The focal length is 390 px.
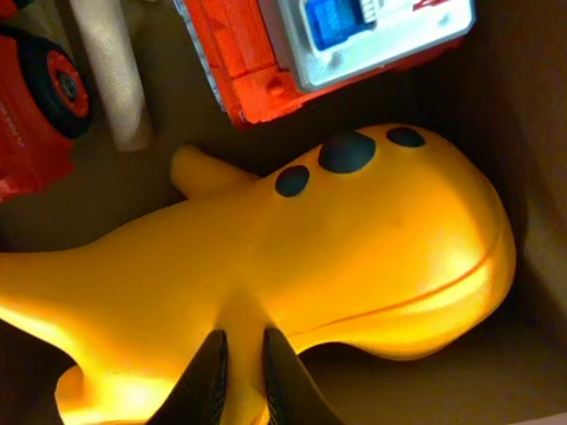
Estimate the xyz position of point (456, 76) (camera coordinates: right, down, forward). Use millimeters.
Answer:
(48, -38, 112)

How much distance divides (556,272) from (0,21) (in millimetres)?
165

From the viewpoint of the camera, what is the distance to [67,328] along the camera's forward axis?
3.80 inches

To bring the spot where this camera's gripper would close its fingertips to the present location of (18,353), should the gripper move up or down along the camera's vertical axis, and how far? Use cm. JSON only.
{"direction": "down", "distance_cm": 2.3}

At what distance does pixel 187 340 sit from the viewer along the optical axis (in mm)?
96

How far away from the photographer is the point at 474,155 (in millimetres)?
117

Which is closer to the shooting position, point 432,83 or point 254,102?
point 254,102

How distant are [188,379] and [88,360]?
47mm

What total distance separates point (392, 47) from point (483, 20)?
4.1 cm

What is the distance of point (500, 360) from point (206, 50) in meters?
0.118

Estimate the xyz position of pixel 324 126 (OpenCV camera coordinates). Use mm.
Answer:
(15, -33, 148)

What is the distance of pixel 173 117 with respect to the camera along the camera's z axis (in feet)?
0.474

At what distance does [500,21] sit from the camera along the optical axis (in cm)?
8.7

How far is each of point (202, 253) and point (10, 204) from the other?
0.106m

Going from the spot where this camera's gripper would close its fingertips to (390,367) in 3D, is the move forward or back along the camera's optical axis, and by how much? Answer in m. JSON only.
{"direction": "forward", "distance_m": 0.023}

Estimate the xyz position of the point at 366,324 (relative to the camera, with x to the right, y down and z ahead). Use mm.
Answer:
(21, 29, 101)

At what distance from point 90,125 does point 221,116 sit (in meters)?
0.048

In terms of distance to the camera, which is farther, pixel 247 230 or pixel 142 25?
pixel 142 25

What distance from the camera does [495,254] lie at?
0.334ft

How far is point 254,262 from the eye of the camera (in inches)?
4.03

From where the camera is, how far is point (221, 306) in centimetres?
9.8

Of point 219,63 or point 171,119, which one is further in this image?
point 171,119

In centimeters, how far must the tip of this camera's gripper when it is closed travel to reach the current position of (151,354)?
2.4

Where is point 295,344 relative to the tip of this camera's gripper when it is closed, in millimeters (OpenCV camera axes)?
(13, 0, 5)

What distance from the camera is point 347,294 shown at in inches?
3.90
